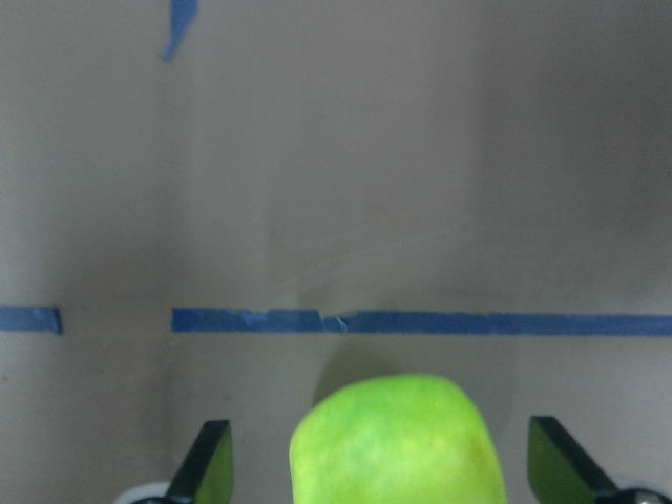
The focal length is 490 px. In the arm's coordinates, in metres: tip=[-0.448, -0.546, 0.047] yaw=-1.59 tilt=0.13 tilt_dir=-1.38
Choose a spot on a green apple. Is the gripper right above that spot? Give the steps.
Green apple: pixel (402, 438)
Going straight down, the gripper lands at: (363, 398)
Offset right in the image ≈ 0.011 m
Offset up in the image ≈ -0.010 m
Image right, in the arm's axes = (cos(yaw), sin(yaw)) = (cos(-1.59), sin(-1.59)) = (-0.019, -1.000)
Image up, in the arm's axes = (-sin(yaw), cos(yaw)) = (1.000, -0.019)
Move = offset right · image right + offset up · image up = 0.011 · (-0.019, -1.000) + (-0.010) · (1.000, -0.019) = (-0.010, -0.011) m
New position = tip + move = (-0.448, -0.546) + (-0.010, -0.011) = (-0.458, -0.557) m
Length of the move = √((-0.010)² + (-0.011)²) = 0.015 m
Lined up (within 0.02 m)? 0.015 < 0.02, so yes
